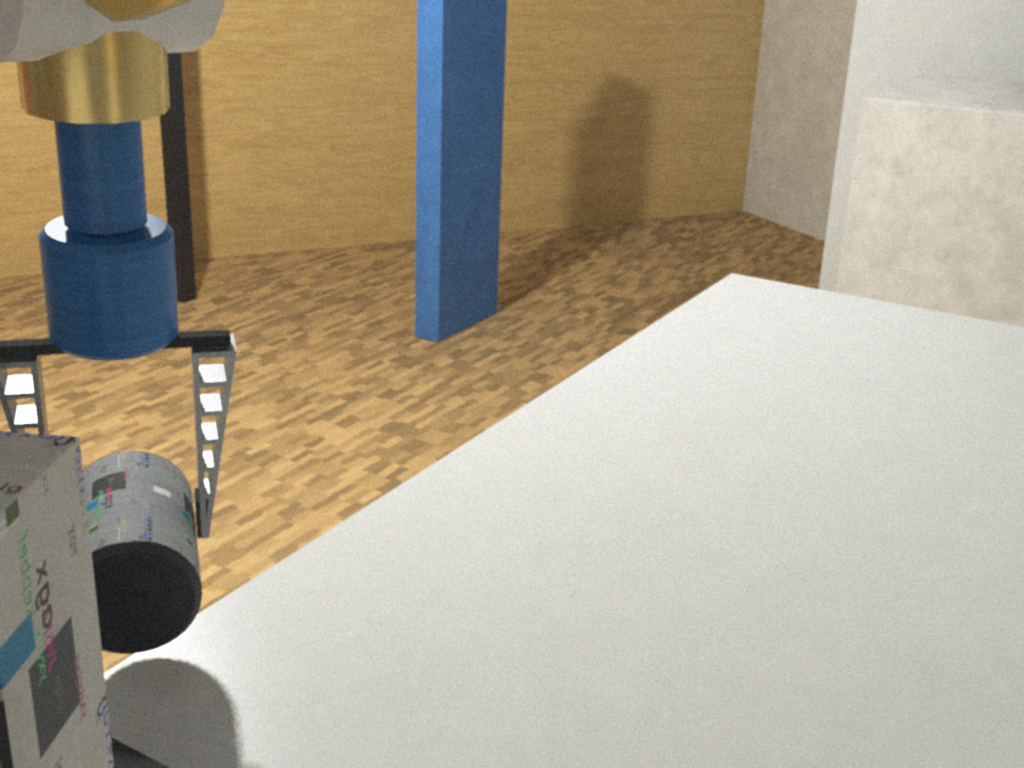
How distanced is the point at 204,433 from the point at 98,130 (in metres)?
0.183

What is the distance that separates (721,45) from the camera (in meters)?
4.343

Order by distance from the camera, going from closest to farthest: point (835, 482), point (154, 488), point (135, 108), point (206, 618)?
point (135, 108), point (154, 488), point (206, 618), point (835, 482)

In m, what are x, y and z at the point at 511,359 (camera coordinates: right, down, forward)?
(-0.001, -0.061, 3.035)

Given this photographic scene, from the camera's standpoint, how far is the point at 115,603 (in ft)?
2.148

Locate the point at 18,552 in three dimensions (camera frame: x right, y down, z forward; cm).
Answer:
(-12.1, 4.1, 29.7)

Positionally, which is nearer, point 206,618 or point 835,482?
point 206,618

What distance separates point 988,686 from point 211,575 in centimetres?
152.2

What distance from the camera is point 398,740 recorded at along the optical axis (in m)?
0.666

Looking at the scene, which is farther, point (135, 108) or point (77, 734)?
point (135, 108)

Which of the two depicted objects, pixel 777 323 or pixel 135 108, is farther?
pixel 777 323

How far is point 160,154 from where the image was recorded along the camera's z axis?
3599 millimetres

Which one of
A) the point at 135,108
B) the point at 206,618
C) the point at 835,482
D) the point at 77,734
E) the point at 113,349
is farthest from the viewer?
the point at 835,482

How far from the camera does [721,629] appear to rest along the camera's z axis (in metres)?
0.780

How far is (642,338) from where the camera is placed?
4.274 ft

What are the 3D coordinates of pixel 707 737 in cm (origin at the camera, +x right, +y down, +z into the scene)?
(11.0, 19.8, 67.8)

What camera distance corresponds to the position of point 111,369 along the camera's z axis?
287.5 cm

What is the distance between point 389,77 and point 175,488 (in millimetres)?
3286

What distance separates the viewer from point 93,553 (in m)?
0.642

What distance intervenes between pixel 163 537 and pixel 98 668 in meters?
0.316

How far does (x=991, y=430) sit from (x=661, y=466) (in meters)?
0.328

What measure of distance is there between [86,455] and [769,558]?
1882mm

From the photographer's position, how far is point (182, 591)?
663mm
